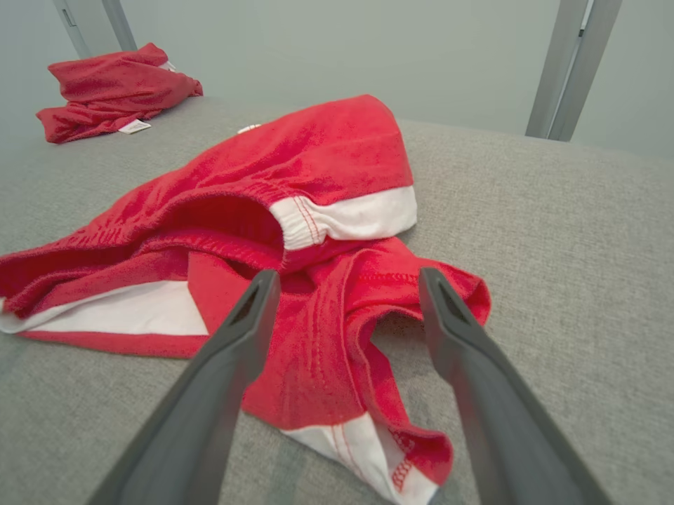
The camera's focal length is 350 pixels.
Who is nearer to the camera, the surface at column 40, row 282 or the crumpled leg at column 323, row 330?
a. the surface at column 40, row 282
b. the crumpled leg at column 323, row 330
b. the crumpled leg at column 323, row 330
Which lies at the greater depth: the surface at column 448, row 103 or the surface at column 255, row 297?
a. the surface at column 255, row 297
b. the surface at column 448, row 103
b. the surface at column 448, row 103
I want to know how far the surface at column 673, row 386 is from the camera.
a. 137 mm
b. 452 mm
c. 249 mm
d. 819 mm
a. 137 mm
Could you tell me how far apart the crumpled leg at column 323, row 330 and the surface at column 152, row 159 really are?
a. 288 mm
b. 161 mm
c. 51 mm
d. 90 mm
a. 288 mm
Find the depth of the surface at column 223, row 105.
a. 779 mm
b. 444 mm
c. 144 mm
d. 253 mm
b. 444 mm
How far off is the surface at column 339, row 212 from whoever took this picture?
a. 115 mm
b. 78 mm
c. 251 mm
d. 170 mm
d. 170 mm
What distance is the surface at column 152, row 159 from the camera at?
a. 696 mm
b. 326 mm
b. 326 mm
